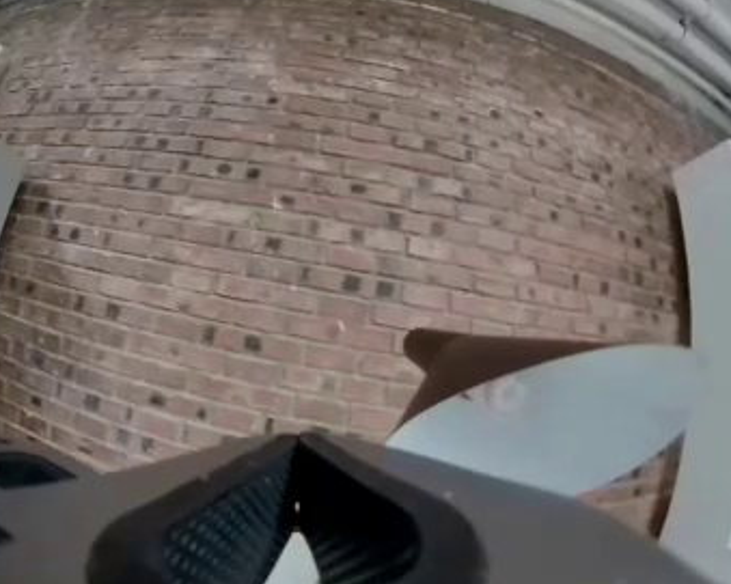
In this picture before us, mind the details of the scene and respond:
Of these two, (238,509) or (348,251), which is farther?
(348,251)

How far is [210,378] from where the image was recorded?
0.67m

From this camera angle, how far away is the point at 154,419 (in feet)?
2.08

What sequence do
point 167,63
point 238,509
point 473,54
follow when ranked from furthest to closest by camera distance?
point 473,54
point 167,63
point 238,509

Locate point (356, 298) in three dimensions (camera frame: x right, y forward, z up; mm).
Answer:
(-19, 760, -15)

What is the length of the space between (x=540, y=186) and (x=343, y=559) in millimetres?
1047

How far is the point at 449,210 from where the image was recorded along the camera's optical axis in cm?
83.9

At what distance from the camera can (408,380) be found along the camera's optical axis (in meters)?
0.76

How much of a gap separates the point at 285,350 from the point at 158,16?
1.26m

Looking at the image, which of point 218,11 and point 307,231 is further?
point 218,11

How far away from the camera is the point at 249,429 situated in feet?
2.21

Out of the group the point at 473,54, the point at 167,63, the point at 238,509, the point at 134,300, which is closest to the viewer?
the point at 238,509

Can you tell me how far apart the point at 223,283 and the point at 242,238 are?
11.9 centimetres

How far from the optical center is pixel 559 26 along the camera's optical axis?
1.10 metres

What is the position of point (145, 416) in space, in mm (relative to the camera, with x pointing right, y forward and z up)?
(-495, 631, -304)

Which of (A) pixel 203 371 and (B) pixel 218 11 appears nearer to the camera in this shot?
(A) pixel 203 371

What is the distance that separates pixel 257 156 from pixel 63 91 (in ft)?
2.62

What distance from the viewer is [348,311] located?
2.468 feet

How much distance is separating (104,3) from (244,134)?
41.05 inches

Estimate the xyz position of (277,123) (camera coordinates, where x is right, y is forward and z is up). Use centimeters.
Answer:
(-22.8, 79.2, 45.6)

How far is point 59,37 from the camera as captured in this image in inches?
28.22

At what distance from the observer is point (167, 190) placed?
28.06 inches

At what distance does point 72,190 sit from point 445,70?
1.20m
